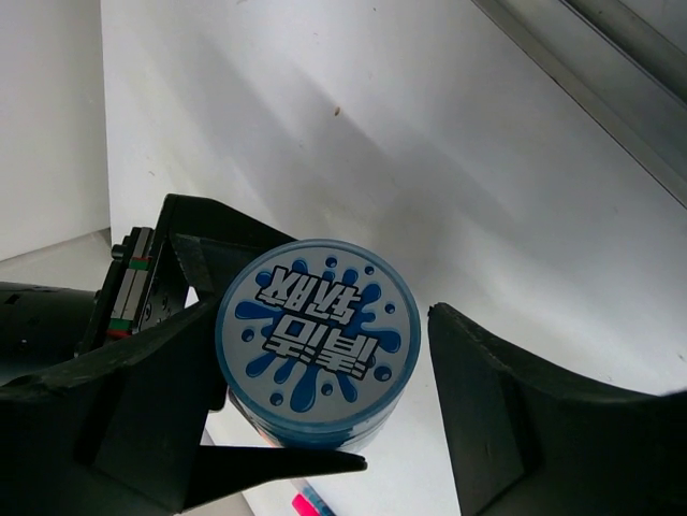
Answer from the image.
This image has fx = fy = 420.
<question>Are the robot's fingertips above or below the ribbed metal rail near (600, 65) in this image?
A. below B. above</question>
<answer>A. below</answer>
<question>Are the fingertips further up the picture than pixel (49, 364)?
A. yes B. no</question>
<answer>A. yes</answer>
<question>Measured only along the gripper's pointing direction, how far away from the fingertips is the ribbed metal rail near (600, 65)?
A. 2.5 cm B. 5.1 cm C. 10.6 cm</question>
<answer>B. 5.1 cm</answer>
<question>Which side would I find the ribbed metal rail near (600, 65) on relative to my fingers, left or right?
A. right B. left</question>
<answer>A. right</answer>
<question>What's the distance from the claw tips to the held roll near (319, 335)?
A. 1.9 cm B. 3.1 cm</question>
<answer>B. 3.1 cm</answer>
